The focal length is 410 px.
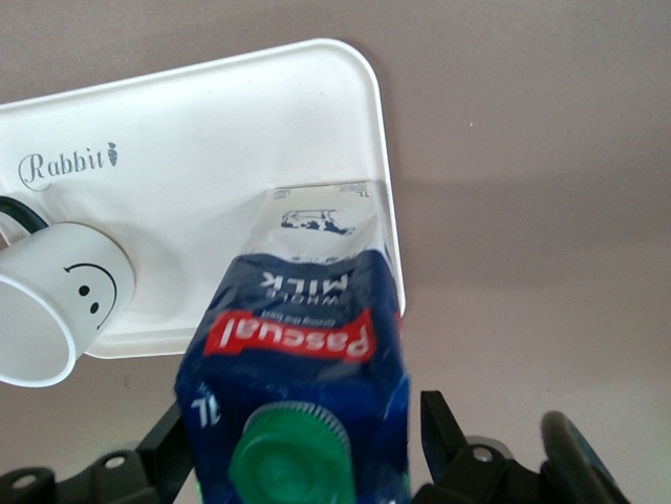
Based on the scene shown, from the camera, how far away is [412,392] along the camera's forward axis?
0.37m

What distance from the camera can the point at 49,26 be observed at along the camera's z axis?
258mm

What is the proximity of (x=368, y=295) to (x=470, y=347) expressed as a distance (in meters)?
0.24

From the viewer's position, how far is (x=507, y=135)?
10.33 inches

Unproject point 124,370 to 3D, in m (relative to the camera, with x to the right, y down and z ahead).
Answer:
(-0.209, 0.114, 0.393)

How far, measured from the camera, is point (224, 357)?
4.18 inches

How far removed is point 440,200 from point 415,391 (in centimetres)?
18.5

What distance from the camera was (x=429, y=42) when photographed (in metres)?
0.24

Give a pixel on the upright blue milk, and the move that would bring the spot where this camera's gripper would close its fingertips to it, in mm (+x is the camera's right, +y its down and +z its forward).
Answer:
(299, 357), offset (1, -32, -57)

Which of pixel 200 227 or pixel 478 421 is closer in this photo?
pixel 200 227

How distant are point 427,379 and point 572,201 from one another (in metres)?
0.19

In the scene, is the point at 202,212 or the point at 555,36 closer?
the point at 555,36

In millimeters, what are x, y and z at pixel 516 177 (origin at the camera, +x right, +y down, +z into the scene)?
(121, -51, 274)

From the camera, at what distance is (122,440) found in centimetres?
44.5

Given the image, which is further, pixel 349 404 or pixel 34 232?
pixel 34 232

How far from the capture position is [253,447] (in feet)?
0.32

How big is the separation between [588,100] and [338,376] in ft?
0.81

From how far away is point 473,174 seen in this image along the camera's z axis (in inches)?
10.88
